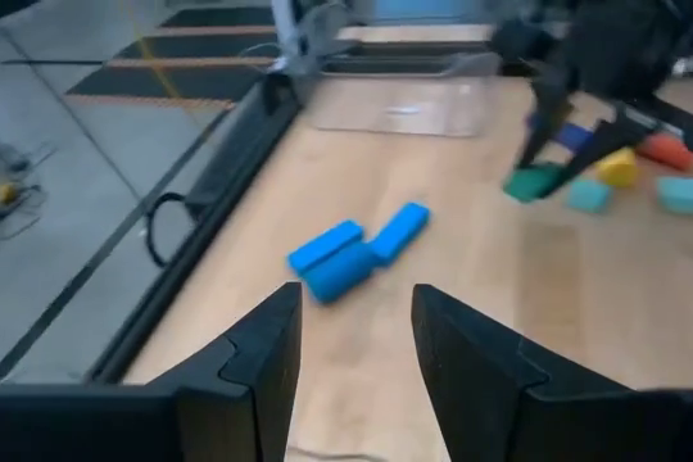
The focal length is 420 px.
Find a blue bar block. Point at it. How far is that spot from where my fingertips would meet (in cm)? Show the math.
Where the fingertips would meet: pixel (360, 307), depth ≈ 11.0 cm
Blue bar block: pixel (313, 252), depth ≈ 39.4 cm
Forward = object depth − fingertip depth = 39.4 − 11.0 = 28.4 cm
Right of the fingertips ≈ -1.8 cm
Down from the fingertips ≈ -0.3 cm
Total distance = √(forward² + right² + down²) = √(28.4² + (-1.8)² + (-0.3)²) = 28.5 cm
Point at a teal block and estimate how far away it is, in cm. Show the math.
Pixel: (684, 193)
Edges: (685, 179), (685, 213)
Size in pixels = 213 − 179 = 34 px
Real size ≈ 3.2 cm
Distance = focal length × real size / size in pixels = 420 × 3.2 / 34 = 39.5 cm
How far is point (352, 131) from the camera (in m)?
0.549
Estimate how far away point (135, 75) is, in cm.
297.7
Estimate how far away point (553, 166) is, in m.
0.335
